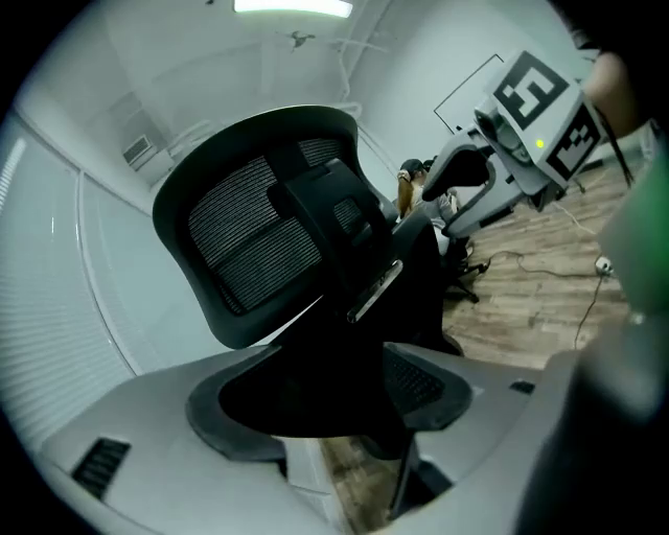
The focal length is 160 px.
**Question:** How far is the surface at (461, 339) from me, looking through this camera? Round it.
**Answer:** 96 cm

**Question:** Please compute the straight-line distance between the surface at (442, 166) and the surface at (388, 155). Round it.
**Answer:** 350 cm

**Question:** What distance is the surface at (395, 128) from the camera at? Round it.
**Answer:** 225 cm

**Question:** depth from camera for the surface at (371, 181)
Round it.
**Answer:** 260 cm

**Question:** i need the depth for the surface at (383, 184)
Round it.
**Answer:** 267 cm

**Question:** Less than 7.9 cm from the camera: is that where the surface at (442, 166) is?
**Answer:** no

